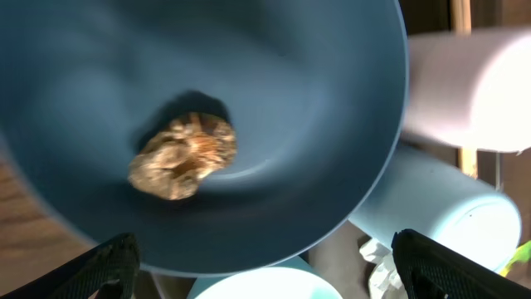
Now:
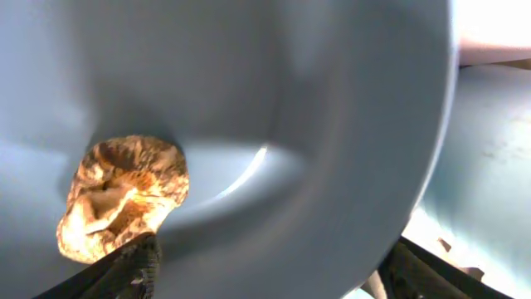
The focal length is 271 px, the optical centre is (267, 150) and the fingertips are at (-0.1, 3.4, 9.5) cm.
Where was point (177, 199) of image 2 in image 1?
[225, 164]
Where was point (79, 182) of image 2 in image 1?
[169, 132]
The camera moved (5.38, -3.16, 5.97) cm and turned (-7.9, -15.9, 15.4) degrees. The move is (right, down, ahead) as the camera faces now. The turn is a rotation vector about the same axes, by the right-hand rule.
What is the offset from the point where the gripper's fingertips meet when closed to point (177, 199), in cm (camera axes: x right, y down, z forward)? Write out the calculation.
Same point in image 1: (225, 164)
Lens distortion: small
Corrected for the turn = (225, 164) rotated by (7.9, 15.9, -15.4) degrees = (300, 127)
Shift in x = 300 − 177 = 123 px
Pixels from centre = 300 − 267 = 33 px
Depth = (focal length × move right − pixels from centre × move ahead) / shift = (271 × 5.38 − 33 × 5.97) / 123 = (1457.98 − 197.01) / 123 = 1260.97 / 123 = 10.3 cm
Right of the camera = (x − centre x) × depth / focal length = (177 − 267) × 10.3 / 271 = -3.4 cm
Down from the camera = (y − centre y) × depth / focal length = (199 − 150) × 10.3 / 271 = 1.9 cm
Offset = (right, down, depth) − fingertips = (-3.4, 1.9, 10.3) − (-0.1, 3.4, 9.5) = (-3.3, -1.5, 0.8) cm
Between the fingers? maybe
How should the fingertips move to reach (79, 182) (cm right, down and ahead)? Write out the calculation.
Same point in image 1: (169, 132)
Lens distortion: small
Corrected for the turn = (169, 132) rotated by (7.9, 15.9, -15.4) degrees = (241, 112)
Shift in x = 241 − 79 = 162 px
Pixels from centre = 241 − 267 = -26 px
Depth = (focal length × move right − pixels from centre × move ahead) / shift = (271 × 5.38 − (-26) × 5.97) / 162 = (1457.98 − (-155.22)) / 162 = 1613.2 / 162 = 10.0 cm
Right of the camera ≈ -7.1 cm
Down from the camera ≈ 1.2 cm
Offset = (right, down, depth) − fingertips = (-7.1, 1.2, 10.0) − (-0.1, 3.4, 9.5) = (-7.0, -2.2, 0.5) cm
Between the fingers? no
